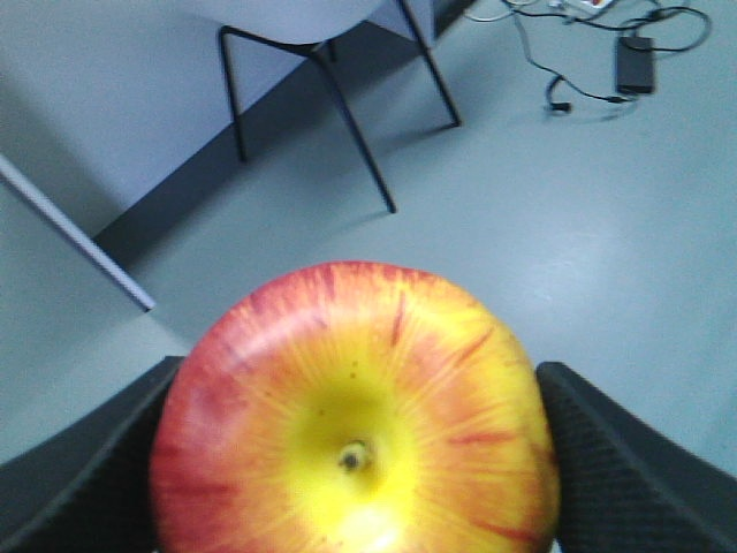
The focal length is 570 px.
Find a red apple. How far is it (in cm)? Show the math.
Location: (355, 416)
Endpoints: (165, 407), (542, 407)
Size in pixels = 542 - 165 = 377 px
Real size ~ 6.6 cm
Distance from the camera = focal length * real size / size in pixels = 570 * 6.6 / 377 = 10.0 cm
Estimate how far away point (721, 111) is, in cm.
153.3
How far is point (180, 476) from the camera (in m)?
0.093
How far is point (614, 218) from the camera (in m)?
1.406
